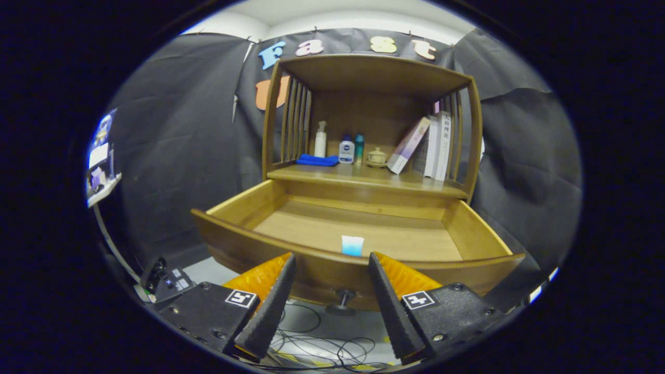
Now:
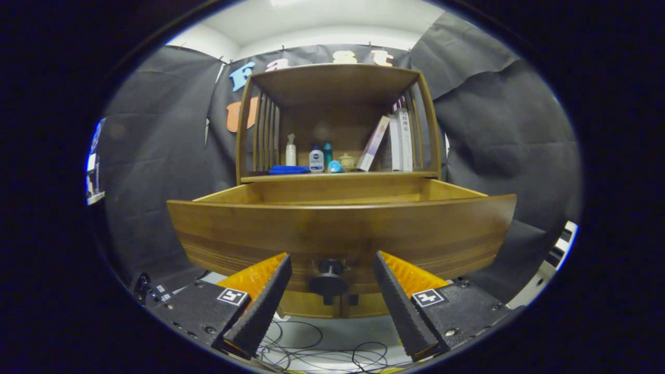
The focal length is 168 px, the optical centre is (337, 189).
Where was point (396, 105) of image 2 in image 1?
[439, 104]
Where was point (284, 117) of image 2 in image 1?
[316, 100]
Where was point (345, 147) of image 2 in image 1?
[378, 141]
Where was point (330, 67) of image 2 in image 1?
[368, 58]
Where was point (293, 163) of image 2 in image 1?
[322, 152]
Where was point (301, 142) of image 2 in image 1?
[332, 130]
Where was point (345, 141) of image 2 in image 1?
[379, 133]
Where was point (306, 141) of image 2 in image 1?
[337, 130]
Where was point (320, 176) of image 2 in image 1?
[348, 182]
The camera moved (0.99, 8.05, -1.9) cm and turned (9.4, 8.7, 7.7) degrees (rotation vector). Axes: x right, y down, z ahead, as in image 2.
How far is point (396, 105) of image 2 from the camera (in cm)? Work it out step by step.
Match in image 1: (439, 104)
Lens distortion: too large to triangulate
Depth ≈ 62.2 cm
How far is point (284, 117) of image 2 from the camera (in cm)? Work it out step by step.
Match in image 1: (316, 100)
Lens distortion: too large to triangulate
Depth ≈ 70.2 cm
